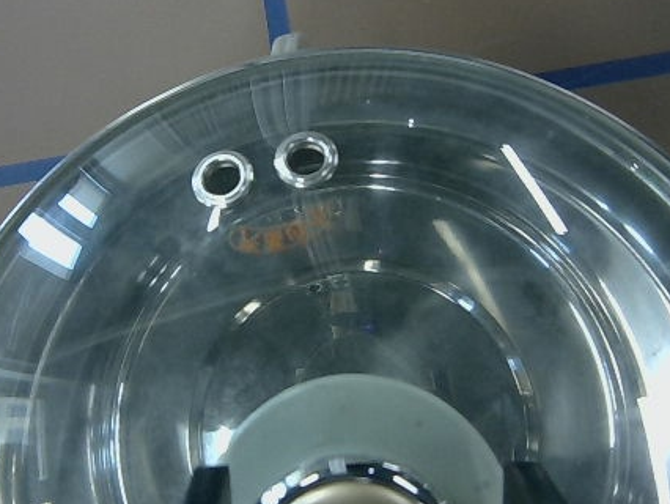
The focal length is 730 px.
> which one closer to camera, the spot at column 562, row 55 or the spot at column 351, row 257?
The spot at column 351, row 257.
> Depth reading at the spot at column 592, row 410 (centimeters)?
21.1 cm.
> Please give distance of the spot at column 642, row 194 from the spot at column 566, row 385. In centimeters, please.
6.0 cm.
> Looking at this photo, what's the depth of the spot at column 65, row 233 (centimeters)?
20.0 cm.
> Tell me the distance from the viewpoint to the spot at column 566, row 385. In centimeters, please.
21.4 cm.
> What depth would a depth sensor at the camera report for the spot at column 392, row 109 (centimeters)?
20.1 cm.
